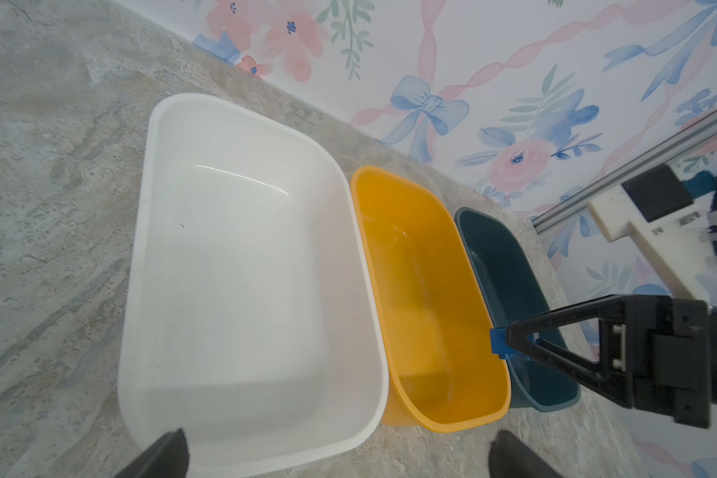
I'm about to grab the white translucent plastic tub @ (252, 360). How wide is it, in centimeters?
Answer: Approx. 16.0 centimetres
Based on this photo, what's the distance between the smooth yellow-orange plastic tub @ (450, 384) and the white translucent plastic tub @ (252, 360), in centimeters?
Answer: Approx. 22.5 centimetres
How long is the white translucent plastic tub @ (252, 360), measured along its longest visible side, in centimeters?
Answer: Approx. 24.7 centimetres
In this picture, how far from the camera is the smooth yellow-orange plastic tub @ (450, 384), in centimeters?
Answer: Approx. 35.0 centimetres
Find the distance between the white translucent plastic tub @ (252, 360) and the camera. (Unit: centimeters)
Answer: Approx. 24.0 centimetres
